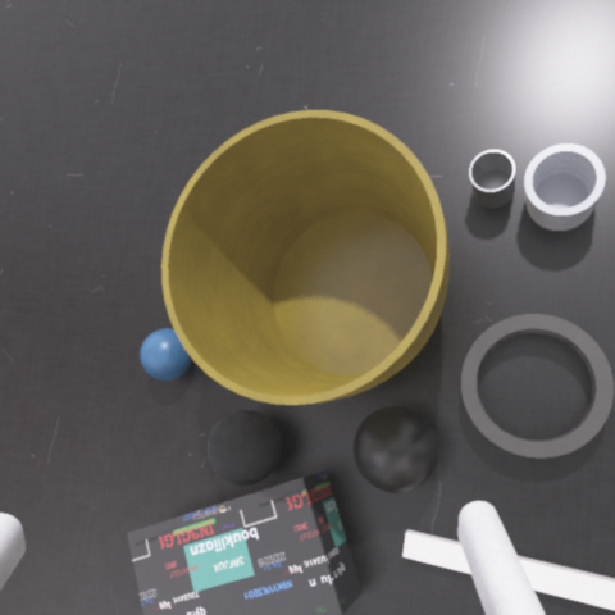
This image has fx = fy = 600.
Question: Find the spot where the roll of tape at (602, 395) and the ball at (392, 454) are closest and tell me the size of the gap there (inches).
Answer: 1

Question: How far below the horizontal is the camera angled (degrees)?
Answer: 69

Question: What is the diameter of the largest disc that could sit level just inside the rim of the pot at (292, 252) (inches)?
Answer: 7

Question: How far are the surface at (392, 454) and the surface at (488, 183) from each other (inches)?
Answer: 9

